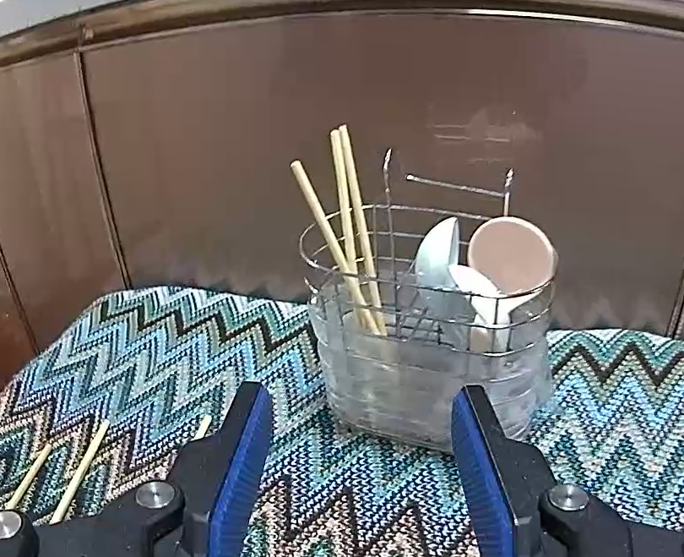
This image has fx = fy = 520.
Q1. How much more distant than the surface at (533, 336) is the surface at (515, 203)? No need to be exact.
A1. Around 118 mm

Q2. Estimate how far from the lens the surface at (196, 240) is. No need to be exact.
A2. Around 511 mm

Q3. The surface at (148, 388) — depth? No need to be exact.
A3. Around 397 mm

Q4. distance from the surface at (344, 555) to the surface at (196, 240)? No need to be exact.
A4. Around 347 mm

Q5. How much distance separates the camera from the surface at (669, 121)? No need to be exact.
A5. Around 315 mm

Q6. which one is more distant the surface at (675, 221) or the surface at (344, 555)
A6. The surface at (675, 221)

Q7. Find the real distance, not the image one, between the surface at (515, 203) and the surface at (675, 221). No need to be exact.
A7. Around 134 mm

